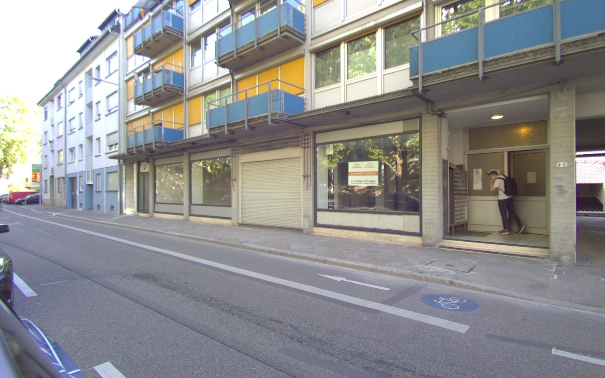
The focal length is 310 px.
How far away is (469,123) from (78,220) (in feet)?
73.6

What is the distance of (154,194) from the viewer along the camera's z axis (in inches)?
721

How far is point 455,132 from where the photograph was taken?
960cm

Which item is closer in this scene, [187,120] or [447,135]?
[447,135]

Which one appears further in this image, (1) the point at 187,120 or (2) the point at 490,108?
(1) the point at 187,120

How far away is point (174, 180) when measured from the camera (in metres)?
19.4

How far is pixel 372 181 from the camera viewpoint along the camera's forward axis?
359 inches

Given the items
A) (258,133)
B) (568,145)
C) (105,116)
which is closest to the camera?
(568,145)

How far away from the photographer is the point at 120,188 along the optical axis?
21.5 meters

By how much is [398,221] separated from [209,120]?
7784 millimetres

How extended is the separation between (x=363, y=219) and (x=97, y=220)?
662 inches

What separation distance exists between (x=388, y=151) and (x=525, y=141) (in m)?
6.18

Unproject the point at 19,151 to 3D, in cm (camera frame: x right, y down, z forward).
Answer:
(-6682, -847, 7543)

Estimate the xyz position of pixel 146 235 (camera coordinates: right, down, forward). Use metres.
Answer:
(-6.00, 1.81, 12.43)

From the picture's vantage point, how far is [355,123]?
933cm

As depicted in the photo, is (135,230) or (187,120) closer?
(135,230)

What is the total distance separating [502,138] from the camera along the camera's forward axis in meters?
8.96

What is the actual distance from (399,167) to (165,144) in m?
11.8

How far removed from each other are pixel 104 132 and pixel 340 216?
21758mm

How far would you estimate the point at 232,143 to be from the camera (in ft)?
42.9

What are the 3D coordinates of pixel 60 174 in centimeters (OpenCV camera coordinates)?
(-2489, -135, 3300)

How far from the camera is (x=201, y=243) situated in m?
10.3

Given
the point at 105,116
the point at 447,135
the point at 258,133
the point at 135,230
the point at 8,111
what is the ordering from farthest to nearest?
the point at 8,111 > the point at 105,116 > the point at 135,230 > the point at 258,133 > the point at 447,135
